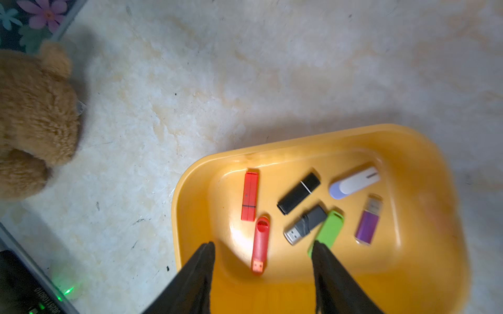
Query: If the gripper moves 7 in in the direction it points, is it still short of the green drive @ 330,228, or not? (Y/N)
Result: N
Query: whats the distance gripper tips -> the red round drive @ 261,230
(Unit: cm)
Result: approximately 11.7 cm
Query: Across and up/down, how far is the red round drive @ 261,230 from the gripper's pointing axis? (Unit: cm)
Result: 0.1 cm to the right, then 7.9 cm down
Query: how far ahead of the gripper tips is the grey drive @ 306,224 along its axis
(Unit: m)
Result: approximately 0.087 m
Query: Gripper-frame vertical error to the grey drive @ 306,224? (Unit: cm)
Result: 6.9 cm down
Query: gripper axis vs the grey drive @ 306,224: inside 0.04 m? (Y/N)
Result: N
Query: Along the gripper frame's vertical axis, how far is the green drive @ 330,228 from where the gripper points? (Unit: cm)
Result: 7.0 cm down
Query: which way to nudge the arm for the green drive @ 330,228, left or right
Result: right
